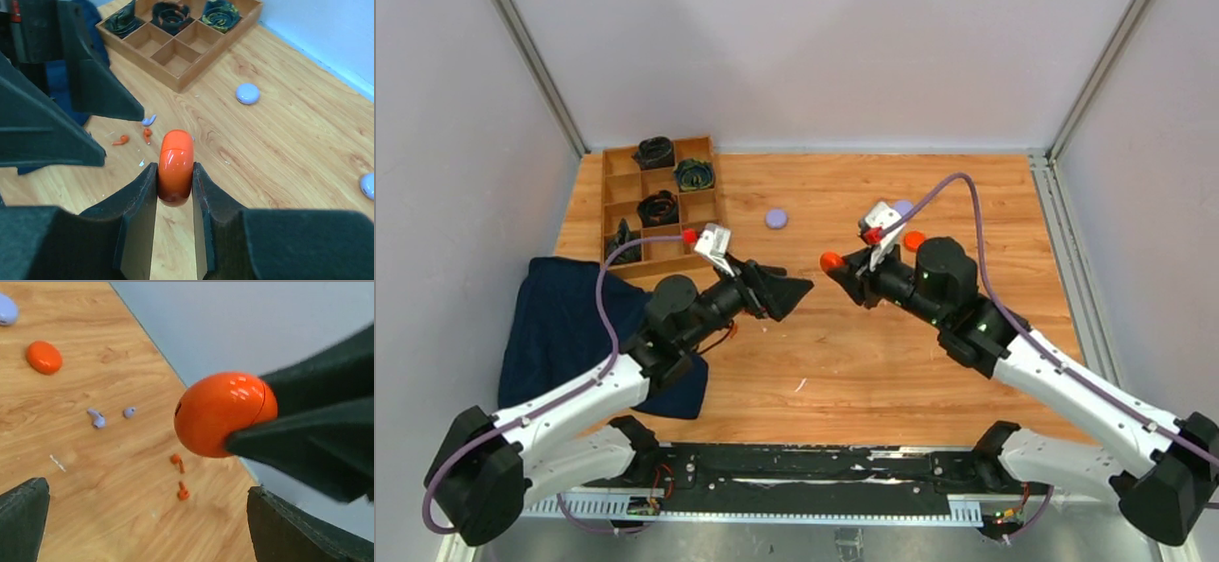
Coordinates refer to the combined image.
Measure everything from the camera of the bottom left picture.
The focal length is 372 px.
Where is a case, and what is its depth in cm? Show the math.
Location: (222, 414)
Edge pixels: (183, 443), (261, 379)
Size in the image = √((261 − 183)² + (443 − 379)²) = 101 px
Physical size ≈ 4.6 cm
Depth = focal length × physical size / size in the image = 372 × 4.6 / 101 = 16.9 cm
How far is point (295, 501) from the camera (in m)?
0.783
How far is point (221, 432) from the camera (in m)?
0.170
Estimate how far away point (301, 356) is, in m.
0.699
